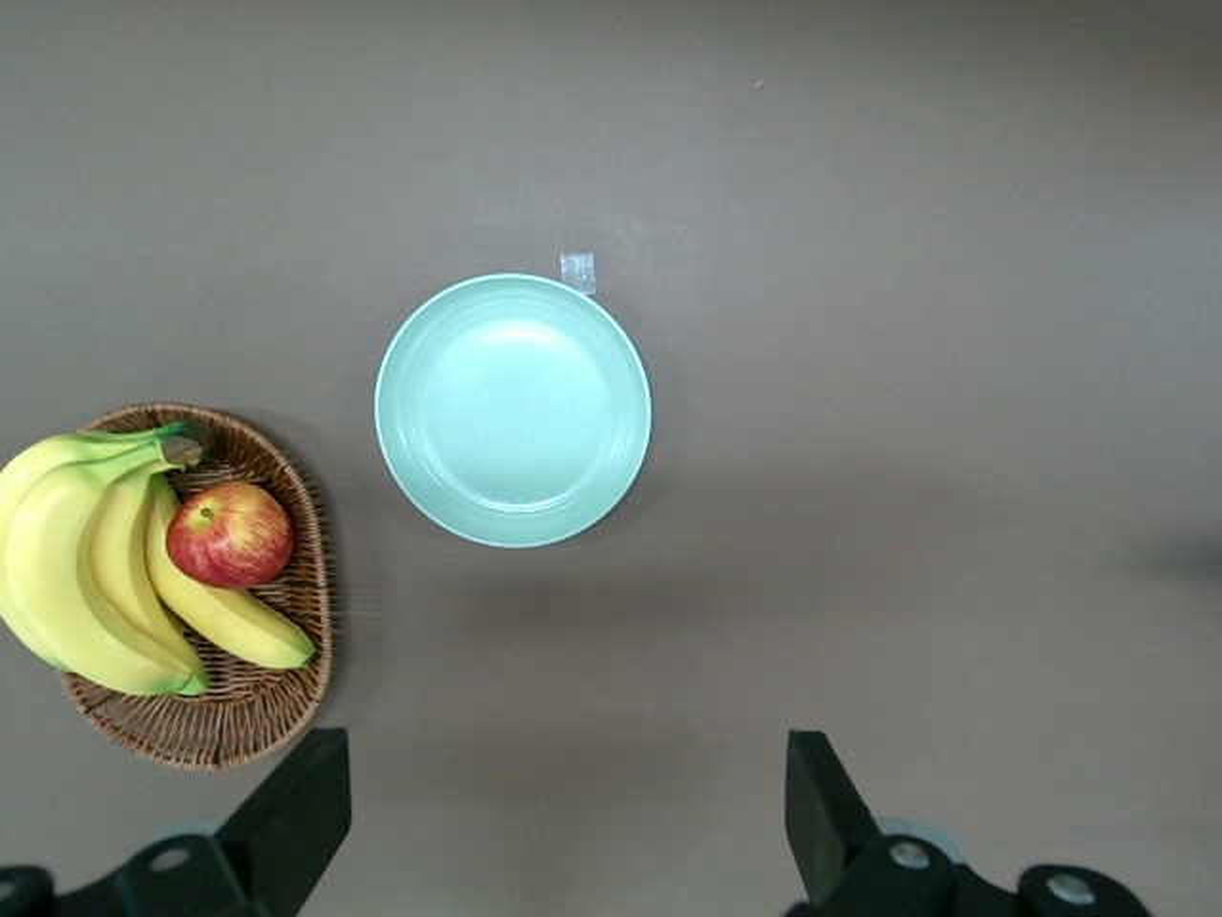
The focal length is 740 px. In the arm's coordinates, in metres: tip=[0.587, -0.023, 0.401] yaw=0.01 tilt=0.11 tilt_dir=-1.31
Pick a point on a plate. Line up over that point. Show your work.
Plate: pixel (510, 400)
Where the gripper would land: (588, 447)
Error right in the picture ≈ -0.058 m
Error up in the picture ≈ 0.037 m
Picture right, in the arm's axes = (cos(yaw), sin(yaw)) = (cos(0.01), sin(0.01)) = (1.000, 0.010)
Picture up, in the arm's axes = (-sin(yaw), cos(yaw)) = (-0.010, 1.000)
Move = error right × picture right + error up × picture up = -0.058 × (1.000, 0.010) + 0.037 × (-0.010, 1.000) = (-0.058, 0.036) m
Target = tip + move = (0.587, -0.023) + (-0.058, 0.036) = (0.529, 0.013) m
Distance to move = √((-0.058)² + 0.036²) = 0.068 m
Already lined up (within 0.02 m)? 0.068 ≥ 0.02, so no
